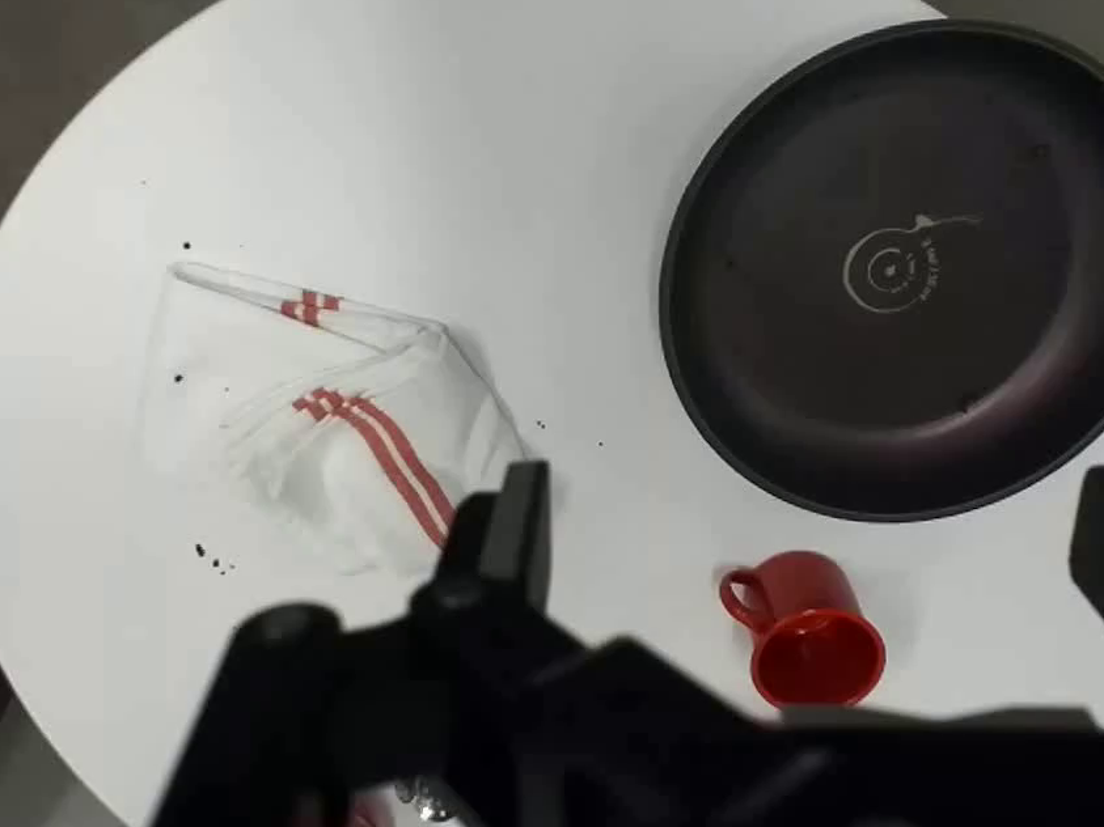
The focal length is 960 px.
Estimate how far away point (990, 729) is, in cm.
9.7
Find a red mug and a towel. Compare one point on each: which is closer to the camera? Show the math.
Red mug: at (816, 660), depth ~ 70.8 cm
Towel: at (316, 391), depth ~ 62.0 cm
Compare the depths: 62.0 < 70.8
Closer: towel
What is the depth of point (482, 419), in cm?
63.9
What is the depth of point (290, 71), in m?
0.568
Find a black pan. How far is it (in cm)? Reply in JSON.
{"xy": [938, 221], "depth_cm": 60.9}
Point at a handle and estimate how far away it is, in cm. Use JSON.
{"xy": [740, 579], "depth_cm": 70.7}
